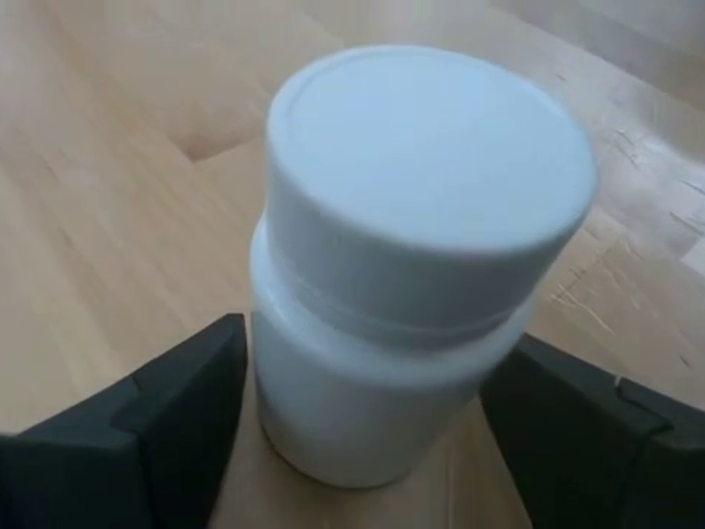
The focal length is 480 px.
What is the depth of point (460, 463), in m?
0.10
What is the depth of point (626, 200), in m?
0.17
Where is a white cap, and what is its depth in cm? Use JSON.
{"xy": [432, 181], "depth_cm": 5.2}
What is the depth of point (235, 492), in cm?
9.6
